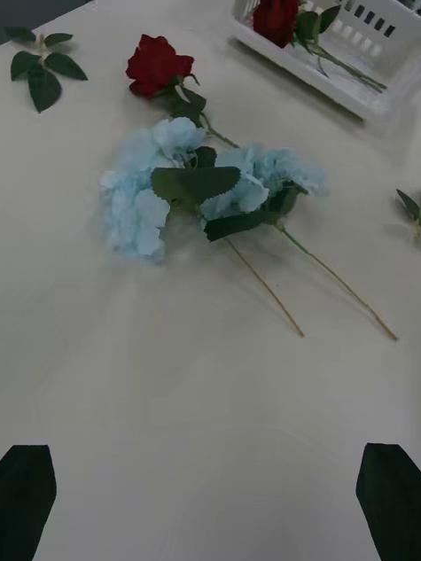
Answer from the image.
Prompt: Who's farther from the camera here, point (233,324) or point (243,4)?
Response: point (243,4)

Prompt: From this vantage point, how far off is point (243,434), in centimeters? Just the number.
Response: 33.1

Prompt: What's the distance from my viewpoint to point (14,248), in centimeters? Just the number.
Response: 34.6

